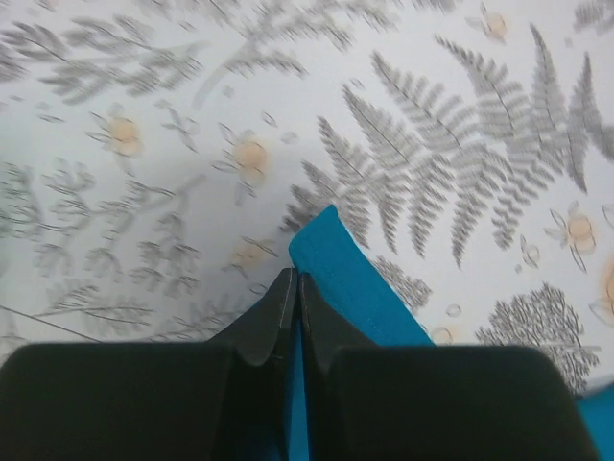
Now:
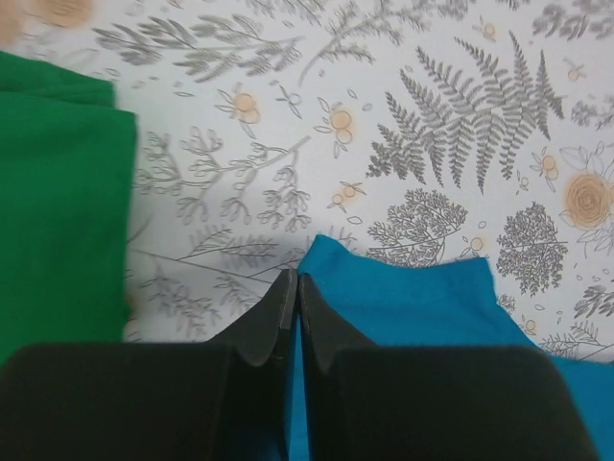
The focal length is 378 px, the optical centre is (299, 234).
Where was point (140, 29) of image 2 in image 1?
[3, 37]
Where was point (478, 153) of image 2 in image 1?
[457, 207]
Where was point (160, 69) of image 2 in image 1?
[24, 87]
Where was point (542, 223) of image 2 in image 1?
[557, 316]
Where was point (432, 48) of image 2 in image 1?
[397, 53]
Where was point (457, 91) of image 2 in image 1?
[431, 116]
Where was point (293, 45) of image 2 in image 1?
[192, 55]
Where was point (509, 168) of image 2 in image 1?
[509, 232]
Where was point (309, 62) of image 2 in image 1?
[211, 77]
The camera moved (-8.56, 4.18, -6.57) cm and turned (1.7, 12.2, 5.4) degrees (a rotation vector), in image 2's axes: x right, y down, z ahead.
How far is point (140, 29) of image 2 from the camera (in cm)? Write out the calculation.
Match in image 1: (3, 37)
Lens distortion: small
With the camera's turn undone = (3, 37) rotated by (-1.7, -12.2, -5.4) degrees = (-172, 46)
Shift in x = -172 − 140 = -312 px
Pixels from centre = -172 − 299 = -471 px
Depth = (focal length × move right − pixels from centre × move ahead) ÷ shift = (378 × (-8.56) − (-471) × (-6.57)) ÷ (-312) = (-3235.68 − 3094.47) ÷ (-312) = -6330.15 ÷ (-312) = 20.3 cm
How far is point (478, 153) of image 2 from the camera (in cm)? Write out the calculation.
Match in image 1: (457, 207)
Lens distortion: small
With the camera's turn undone = (457, 207) rotated by (-1.7, -12.2, -5.4) degrees = (366, 209)
Shift in x = 366 − 478 = -112 px
Pixels from centre = 366 − 299 = 67 px
Depth = (focal length × move right − pixels from centre × move ahead) ÷ shift = (378 × (-8.56) − 67 × (-6.57)) ÷ (-112) = (-3235.68 − (-440.19)) ÷ (-112) = -2795.49 ÷ (-112) = 25.0 cm
